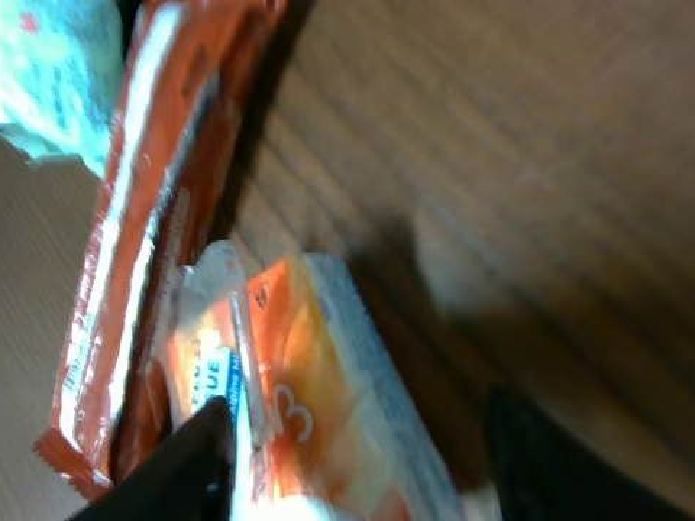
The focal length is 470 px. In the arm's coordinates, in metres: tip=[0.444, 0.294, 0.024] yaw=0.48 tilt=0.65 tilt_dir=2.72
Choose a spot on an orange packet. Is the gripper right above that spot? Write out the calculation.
Orange packet: pixel (309, 391)
Going straight down, the gripper lands at: (346, 430)
Gap right in the picture ≈ -0.009 m
Gap up in the picture ≈ 0.007 m
Picture right, in the arm's axes = (cos(yaw), sin(yaw)) = (cos(0.48), sin(0.48)) = (0.887, 0.462)
Picture up, in the arm's axes = (-sin(yaw), cos(yaw)) = (-0.462, 0.887)
Move = gap right * picture right + gap up * picture up = -0.009 * (0.887, 0.462) + 0.007 * (-0.462, 0.887) = (-0.011, 0.002) m
New position = tip + move = (0.444, 0.294) + (-0.011, 0.002) = (0.433, 0.296) m
Length of the move = sqrt((-0.011)^2 + 0.002^2) = 0.011 m
Lined up (within 0.02 m)? 0.011 < 0.02, so yes
